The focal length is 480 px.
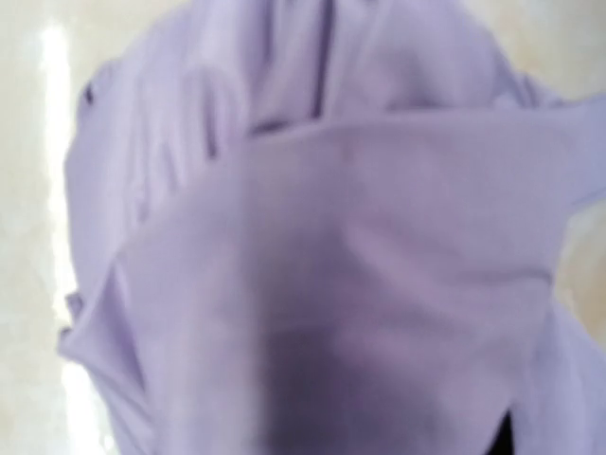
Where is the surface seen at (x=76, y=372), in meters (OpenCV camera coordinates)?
(-0.052, 0.033, 0.104)

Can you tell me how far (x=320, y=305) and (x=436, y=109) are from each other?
0.060 metres

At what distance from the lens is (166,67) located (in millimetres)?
106

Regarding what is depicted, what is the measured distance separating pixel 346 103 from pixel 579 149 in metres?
0.069

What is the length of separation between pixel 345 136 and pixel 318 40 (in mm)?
25

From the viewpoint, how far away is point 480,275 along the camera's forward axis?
11.8 cm

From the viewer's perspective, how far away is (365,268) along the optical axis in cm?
11.4

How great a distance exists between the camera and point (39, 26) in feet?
0.352

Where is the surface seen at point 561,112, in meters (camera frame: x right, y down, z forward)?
(0.075, -0.033, 0.126)

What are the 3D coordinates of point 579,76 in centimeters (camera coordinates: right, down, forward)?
(8.4, -4.5, 12.9)

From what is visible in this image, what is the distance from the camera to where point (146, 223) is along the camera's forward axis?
103mm

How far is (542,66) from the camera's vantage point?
12.7cm

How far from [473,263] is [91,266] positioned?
0.303ft

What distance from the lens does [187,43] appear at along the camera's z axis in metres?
0.108

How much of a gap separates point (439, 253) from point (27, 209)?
0.100 m

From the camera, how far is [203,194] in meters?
0.107

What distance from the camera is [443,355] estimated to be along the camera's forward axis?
0.110 m

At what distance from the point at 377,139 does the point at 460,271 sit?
0.039m
